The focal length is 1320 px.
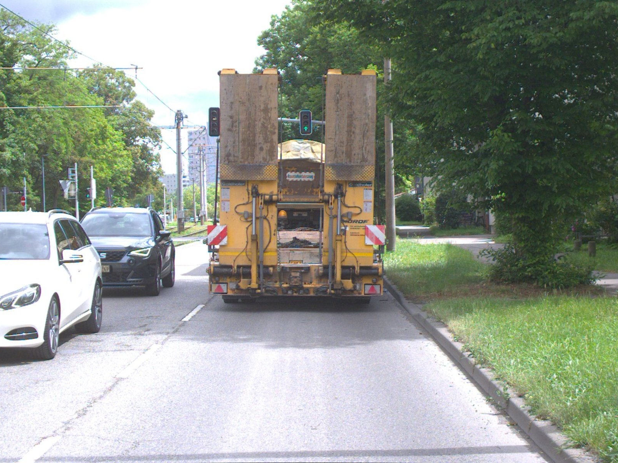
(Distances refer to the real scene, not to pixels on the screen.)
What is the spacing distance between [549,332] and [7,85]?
182 feet

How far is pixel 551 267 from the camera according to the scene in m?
21.0

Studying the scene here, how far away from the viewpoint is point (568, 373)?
988cm

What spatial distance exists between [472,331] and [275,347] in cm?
225

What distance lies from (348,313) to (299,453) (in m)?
11.6

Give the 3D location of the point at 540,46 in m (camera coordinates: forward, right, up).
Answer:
(17.43, 3.04, 2.42)

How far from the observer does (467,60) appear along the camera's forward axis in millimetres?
21484

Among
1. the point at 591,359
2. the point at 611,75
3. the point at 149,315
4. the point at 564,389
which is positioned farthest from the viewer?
the point at 611,75

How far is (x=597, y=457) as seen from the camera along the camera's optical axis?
7505mm

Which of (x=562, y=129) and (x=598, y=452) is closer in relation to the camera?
(x=598, y=452)

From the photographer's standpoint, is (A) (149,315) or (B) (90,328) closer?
(B) (90,328)

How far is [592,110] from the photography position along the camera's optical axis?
19.3 meters

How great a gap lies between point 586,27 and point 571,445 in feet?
33.6

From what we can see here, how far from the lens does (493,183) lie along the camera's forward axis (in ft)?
66.8

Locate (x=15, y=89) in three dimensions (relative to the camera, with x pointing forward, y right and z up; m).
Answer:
(65.00, -14.44, 6.95)

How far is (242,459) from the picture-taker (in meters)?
8.06

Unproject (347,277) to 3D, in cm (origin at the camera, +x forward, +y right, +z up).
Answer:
(1854, 53, -64)

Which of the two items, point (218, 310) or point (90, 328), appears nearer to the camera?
point (90, 328)

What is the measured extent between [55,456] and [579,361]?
14.3 ft

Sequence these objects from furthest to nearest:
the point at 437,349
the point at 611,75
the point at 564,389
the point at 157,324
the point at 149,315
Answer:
1. the point at 611,75
2. the point at 149,315
3. the point at 157,324
4. the point at 437,349
5. the point at 564,389

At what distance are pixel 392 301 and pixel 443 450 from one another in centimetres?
1353

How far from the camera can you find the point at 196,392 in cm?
1121

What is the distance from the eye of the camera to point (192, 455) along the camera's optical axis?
832 cm
